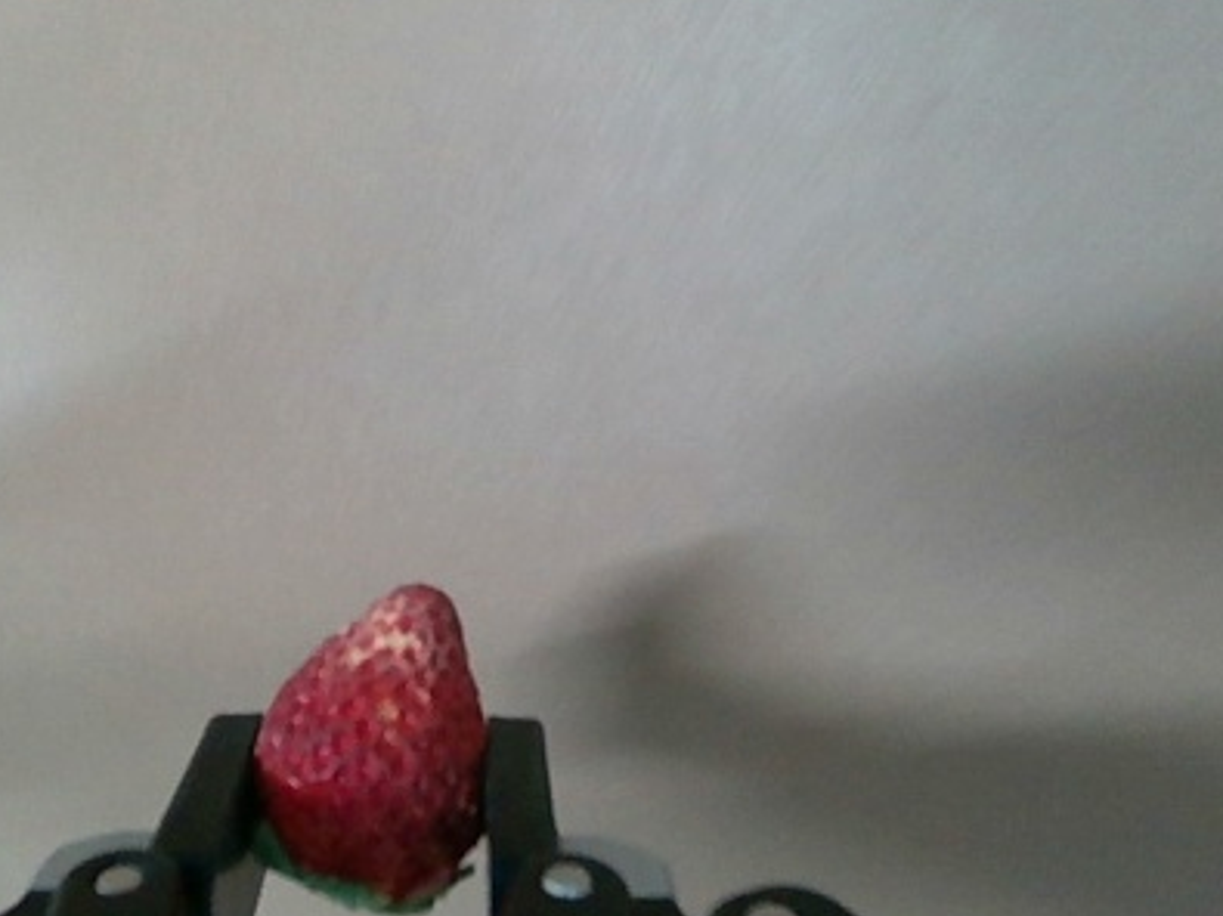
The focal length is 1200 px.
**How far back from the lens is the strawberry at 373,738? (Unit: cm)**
roughly 14.1 cm

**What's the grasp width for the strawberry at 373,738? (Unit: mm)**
roughly 28 mm

